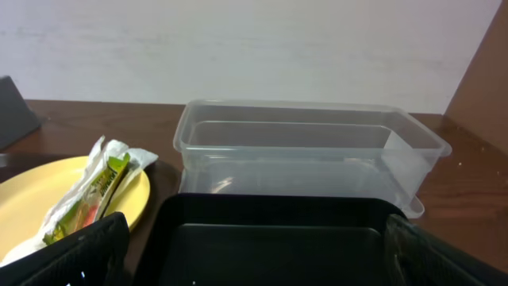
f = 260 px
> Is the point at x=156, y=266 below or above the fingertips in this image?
below
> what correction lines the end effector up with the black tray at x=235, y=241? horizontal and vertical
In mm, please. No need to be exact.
19mm left, then 150mm down
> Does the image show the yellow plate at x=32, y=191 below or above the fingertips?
above
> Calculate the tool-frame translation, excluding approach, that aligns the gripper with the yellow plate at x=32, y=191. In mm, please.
282mm left, then 122mm down
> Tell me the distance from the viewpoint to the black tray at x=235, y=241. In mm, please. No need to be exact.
288mm
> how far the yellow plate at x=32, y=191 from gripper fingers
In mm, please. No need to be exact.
365mm
